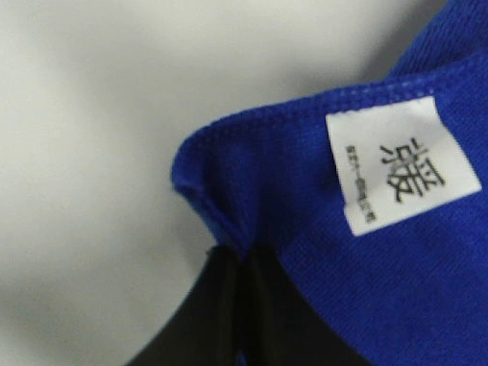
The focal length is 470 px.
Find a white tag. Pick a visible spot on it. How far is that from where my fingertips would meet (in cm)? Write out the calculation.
Where the fingertips would meet: pixel (238, 281), depth: about 12.1 cm
White tag: pixel (401, 164), depth: about 15.1 cm
Forward = object depth - fingertip depth = 15.1 - 12.1 = 3.0 cm
Right of the fingertips: about 5.2 cm
Down from the fingertips: about -2.9 cm
Total distance = sqrt(forward^2 + right^2 + down^2) = sqrt(3.0^2 + 5.2^2 + (-2.9)^2) = 6.7 cm
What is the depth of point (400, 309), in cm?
14.8
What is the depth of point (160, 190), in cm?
16.1
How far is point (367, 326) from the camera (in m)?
0.15
